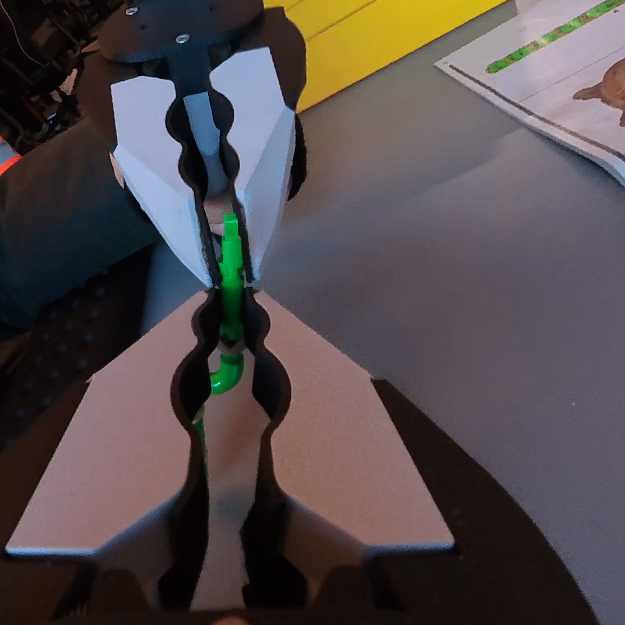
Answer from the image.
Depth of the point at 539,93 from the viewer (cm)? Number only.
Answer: 29.2
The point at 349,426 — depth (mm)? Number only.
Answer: 86
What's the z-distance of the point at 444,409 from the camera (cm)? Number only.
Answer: 19.1
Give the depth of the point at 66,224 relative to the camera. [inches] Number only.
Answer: 11.9
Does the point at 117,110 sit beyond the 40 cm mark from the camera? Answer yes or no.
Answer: no
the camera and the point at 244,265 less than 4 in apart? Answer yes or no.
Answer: no
